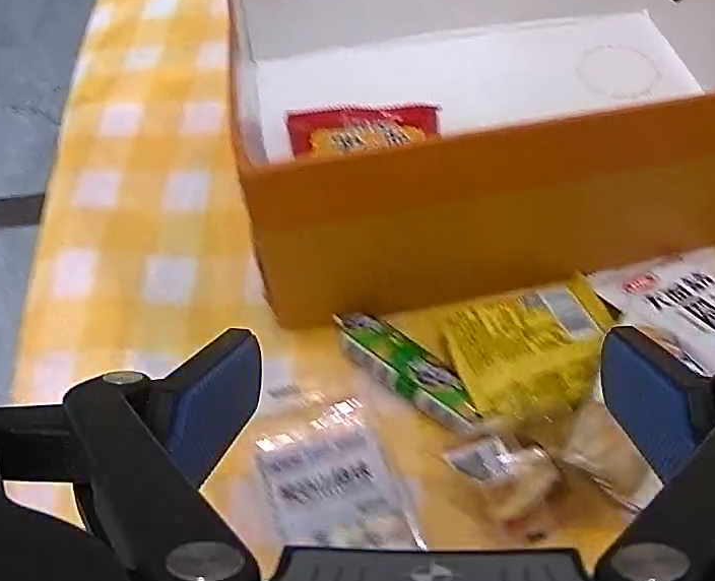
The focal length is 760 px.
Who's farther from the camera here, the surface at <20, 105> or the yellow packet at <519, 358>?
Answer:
surface at <20, 105>
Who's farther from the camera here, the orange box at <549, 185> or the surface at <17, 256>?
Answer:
surface at <17, 256>
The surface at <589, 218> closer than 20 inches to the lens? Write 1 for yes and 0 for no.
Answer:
1
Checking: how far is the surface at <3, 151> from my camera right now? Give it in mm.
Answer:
1045
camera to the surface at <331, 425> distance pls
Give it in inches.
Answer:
13.0
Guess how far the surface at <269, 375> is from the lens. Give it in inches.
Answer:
14.1
